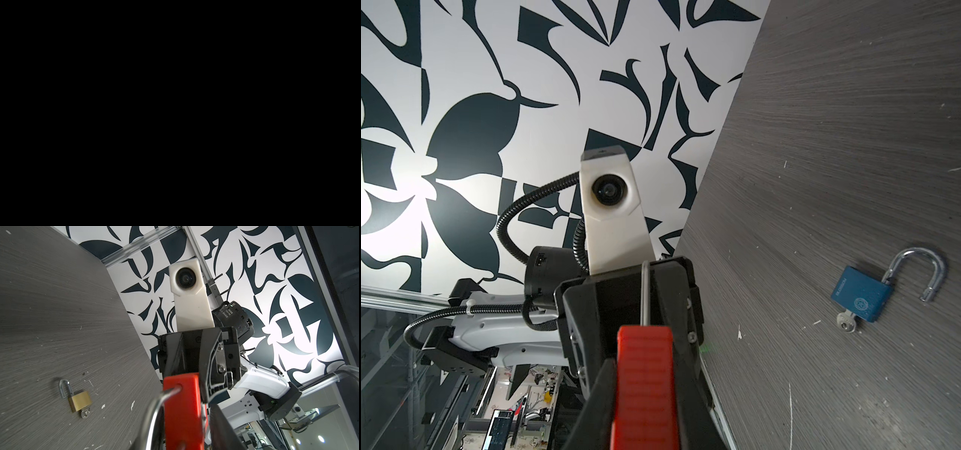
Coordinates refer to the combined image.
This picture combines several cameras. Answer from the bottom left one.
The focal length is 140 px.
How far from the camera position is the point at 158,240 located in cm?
70.7

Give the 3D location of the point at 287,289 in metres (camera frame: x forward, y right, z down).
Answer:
(0.677, 0.564, -0.238)

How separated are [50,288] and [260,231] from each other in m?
0.883

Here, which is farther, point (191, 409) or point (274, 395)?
point (274, 395)

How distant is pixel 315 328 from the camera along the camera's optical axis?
0.684 meters

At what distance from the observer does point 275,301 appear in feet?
2.257

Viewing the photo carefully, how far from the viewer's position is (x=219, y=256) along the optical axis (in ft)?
2.261

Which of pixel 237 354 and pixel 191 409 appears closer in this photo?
pixel 191 409

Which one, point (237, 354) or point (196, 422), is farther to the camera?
point (237, 354)

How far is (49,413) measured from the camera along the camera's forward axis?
0.737 feet

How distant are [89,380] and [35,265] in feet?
0.873

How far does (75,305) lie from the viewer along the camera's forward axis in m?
0.376

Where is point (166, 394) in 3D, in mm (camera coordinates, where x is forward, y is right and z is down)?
(77, -7, 30)

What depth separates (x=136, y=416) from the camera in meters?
0.416

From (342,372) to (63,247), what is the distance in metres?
1.299

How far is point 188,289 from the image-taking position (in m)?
0.145

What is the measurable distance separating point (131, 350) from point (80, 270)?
0.307 metres
